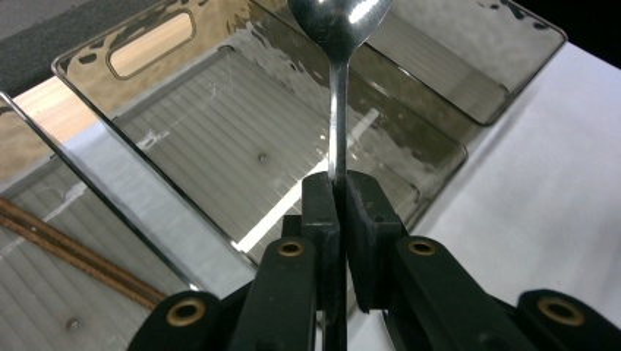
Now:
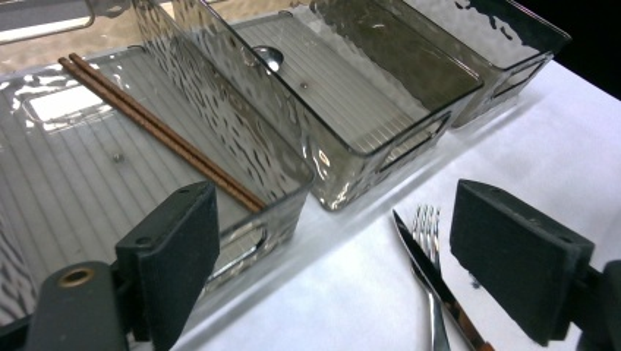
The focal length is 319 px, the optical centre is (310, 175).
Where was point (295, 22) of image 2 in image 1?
[241, 58]
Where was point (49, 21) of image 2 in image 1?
out of view
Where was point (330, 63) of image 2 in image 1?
[290, 111]
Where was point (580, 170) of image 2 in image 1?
[581, 187]
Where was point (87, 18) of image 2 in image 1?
out of view
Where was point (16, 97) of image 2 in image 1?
out of view
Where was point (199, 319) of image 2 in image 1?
out of view
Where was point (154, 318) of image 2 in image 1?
on the gripper
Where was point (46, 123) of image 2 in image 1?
out of view
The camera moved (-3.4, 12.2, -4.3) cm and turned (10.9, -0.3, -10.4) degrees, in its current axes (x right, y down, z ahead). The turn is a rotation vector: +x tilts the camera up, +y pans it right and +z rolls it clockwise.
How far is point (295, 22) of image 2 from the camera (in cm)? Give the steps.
In image 1: (241, 58)
Lens distortion: small
With the camera's turn undone = (241, 58) rotated by (-10.9, 0.3, 10.4) degrees = (262, 113)
Parallax in y = 113 - 22 = 91 px
Pixels from centre = 113 - 175 = -62 px
Depth = (focal length · move down - pixels from centre · move ahead) / parallax = (319 · 12.2 - (-62) · (-4.3)) / 91 = (3891.8 - 266.6) / 91 = 3625.2 / 91 = 39.8 cm
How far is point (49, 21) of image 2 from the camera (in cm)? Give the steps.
In image 1: out of view, so can't triangulate
Depth ≈ 25.9 cm
